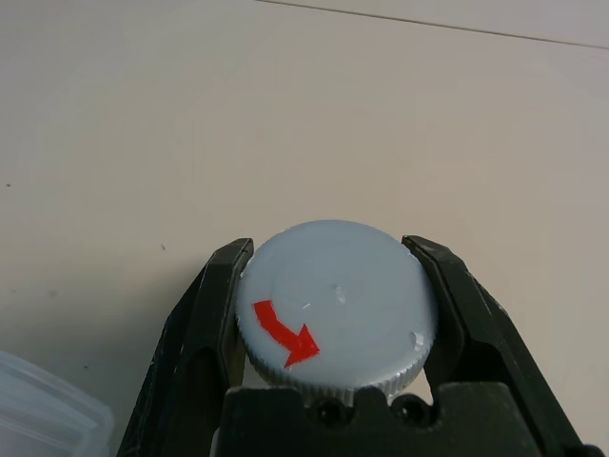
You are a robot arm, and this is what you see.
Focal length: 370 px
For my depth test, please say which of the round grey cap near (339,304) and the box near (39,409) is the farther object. The box
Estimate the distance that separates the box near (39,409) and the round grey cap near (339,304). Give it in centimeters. 10.5 centimeters
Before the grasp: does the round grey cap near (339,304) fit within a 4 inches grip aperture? Yes
